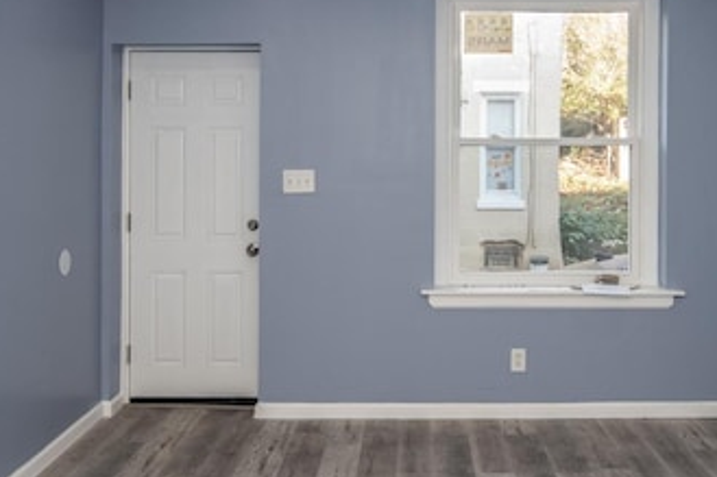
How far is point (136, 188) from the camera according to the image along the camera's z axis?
4.64 metres

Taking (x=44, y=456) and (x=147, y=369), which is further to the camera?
(x=147, y=369)

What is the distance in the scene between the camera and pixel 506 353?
433 cm

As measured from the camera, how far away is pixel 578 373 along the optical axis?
169 inches

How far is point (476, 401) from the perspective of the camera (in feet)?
14.4

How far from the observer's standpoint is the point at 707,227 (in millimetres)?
4191

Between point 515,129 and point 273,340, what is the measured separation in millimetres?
1742

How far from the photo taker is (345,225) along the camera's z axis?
172 inches

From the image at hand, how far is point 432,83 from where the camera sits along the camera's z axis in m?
4.27

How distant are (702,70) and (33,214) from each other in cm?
337

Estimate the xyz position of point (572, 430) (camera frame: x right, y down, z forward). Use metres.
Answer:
(1.11, 0.99, 4.16)

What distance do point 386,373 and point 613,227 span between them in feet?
4.87

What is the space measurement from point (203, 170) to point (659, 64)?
258 cm

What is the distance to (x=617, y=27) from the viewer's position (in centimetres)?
430

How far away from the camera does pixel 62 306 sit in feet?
13.2

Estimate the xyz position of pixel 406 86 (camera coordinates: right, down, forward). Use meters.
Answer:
(0.26, -0.82, 4.29)

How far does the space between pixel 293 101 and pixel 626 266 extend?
2.05 m

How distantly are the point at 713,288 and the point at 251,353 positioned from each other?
2.56 meters

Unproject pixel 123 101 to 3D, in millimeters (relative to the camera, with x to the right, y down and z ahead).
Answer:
(-1279, -760, 4566)
